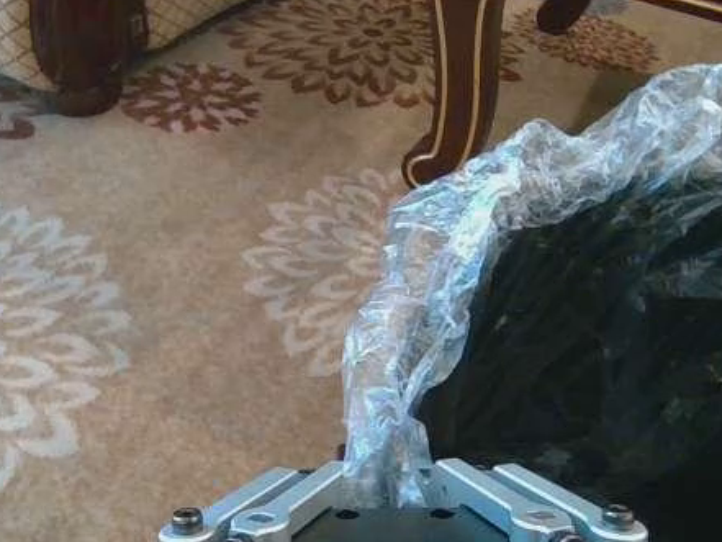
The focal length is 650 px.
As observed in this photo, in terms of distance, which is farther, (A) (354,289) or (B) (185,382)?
(A) (354,289)

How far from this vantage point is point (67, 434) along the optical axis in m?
0.565

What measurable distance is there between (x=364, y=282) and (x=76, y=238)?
342 millimetres

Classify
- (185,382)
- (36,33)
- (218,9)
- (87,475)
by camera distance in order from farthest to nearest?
(218,9), (36,33), (185,382), (87,475)

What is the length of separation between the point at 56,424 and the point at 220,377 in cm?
15.4

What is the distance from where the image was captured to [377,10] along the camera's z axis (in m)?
1.362

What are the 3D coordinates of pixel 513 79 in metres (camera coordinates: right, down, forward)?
(0.278, -0.347, 1.199)

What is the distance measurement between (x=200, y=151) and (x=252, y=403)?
1.440 feet

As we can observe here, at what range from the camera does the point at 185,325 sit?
2.215 feet

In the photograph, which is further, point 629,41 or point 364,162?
point 629,41

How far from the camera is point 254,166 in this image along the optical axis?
0.902m

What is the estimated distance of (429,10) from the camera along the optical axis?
2.529 ft

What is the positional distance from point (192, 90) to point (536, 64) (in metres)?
0.651

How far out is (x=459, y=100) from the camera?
0.805m

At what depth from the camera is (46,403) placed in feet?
1.923

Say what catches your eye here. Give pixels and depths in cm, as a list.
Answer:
- curved table leg [467, 51]: 76.5 cm

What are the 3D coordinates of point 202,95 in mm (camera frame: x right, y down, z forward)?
(-250, -275, 1028)

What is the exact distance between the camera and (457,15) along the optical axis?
746 millimetres
